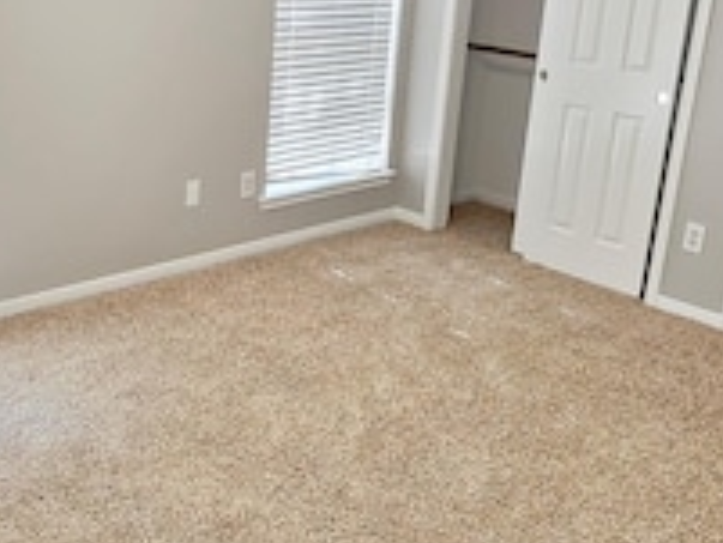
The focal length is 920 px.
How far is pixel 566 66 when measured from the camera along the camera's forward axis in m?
4.33

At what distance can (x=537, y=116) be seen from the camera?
450cm

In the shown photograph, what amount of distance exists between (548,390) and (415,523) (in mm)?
984

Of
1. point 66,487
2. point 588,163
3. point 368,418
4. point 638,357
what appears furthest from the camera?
point 588,163

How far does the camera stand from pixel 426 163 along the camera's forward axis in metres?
4.93

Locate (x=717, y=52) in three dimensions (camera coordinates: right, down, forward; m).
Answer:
(1.38, -0.89, 3.85)

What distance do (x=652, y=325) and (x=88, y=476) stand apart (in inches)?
97.2

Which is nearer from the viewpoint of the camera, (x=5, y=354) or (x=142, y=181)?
(x=5, y=354)

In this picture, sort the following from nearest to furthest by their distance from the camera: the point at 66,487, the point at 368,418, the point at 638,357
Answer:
1. the point at 66,487
2. the point at 368,418
3. the point at 638,357

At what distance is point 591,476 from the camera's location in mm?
2888

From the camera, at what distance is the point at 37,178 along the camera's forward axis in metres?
3.40

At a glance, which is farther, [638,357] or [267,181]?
[267,181]

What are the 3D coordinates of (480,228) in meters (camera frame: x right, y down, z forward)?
(0.60, -0.25, 5.11)

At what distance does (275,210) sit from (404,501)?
208cm

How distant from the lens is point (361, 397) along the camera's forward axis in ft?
10.5

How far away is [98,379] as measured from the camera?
10.2 ft

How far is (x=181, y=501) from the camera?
8.29 ft

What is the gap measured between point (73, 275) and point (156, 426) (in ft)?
3.52

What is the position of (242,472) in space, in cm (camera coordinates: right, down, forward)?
(-37, 58, 270)

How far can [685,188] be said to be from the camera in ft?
13.3

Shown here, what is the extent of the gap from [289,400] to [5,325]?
1.18 metres

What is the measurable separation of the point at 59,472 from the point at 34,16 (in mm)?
1651
